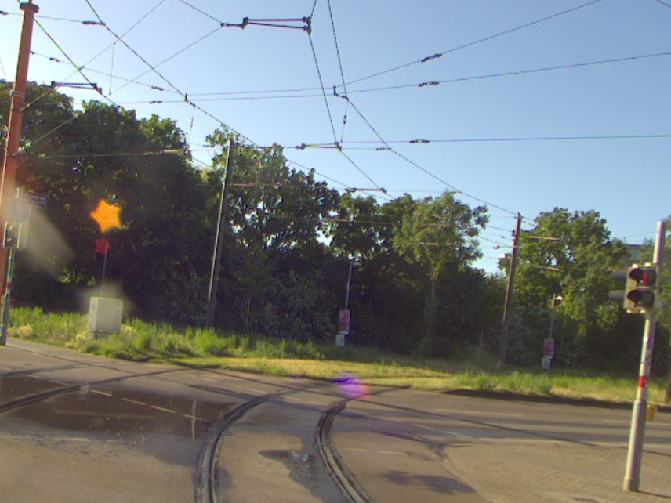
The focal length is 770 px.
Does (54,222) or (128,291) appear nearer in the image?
(54,222)

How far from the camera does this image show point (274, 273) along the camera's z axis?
5830cm

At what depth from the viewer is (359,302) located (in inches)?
2516

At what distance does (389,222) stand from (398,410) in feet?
136

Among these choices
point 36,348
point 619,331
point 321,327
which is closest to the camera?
point 36,348

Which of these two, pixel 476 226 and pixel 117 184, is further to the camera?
pixel 117 184

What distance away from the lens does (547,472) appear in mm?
11779

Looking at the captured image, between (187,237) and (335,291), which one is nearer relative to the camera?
(187,237)

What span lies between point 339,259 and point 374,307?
4.69 m

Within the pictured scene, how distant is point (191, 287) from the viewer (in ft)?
172

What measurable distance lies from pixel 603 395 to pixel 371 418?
54.6ft

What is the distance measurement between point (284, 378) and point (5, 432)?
13.8 metres

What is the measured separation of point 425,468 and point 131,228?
120 ft

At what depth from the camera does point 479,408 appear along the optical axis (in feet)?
69.2

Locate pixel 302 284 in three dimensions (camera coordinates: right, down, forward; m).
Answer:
(-2.56, 2.42, 58.36)

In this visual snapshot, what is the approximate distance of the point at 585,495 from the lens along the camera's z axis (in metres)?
10.2

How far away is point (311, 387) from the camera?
67.6 feet

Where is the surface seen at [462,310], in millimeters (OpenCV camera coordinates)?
(10557, 4987, 69418)

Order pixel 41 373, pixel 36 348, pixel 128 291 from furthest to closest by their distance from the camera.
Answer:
pixel 128 291 > pixel 36 348 > pixel 41 373

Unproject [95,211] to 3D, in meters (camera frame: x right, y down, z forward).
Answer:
(-13.89, -2.35, 43.55)

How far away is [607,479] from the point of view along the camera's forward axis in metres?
11.9

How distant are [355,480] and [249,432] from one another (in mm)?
2891

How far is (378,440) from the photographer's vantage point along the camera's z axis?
12.6 m
